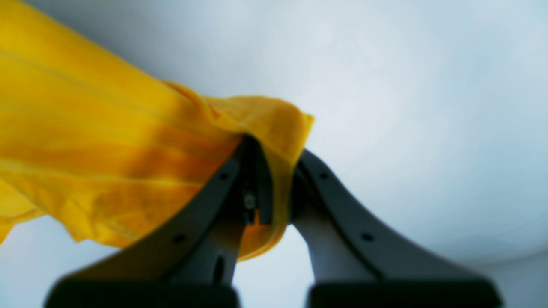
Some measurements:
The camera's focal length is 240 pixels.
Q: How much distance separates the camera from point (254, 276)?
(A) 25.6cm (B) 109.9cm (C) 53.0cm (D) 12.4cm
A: C
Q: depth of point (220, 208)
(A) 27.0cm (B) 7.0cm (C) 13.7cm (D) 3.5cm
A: B
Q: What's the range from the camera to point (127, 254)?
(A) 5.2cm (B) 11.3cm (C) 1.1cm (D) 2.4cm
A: A
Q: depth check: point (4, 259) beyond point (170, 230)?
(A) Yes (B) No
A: A
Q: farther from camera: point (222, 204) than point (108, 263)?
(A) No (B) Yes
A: B
